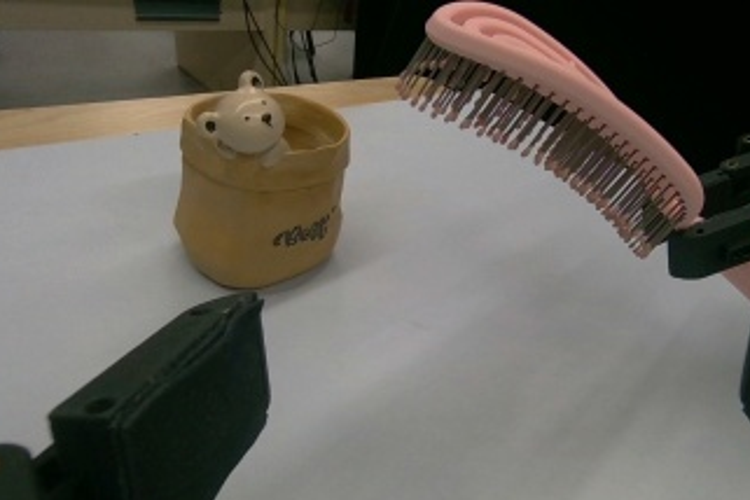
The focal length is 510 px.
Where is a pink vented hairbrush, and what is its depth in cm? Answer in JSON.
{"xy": [494, 75], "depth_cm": 14.8}
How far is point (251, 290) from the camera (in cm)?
26.3
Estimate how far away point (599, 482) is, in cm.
22.8
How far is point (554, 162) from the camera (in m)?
0.16
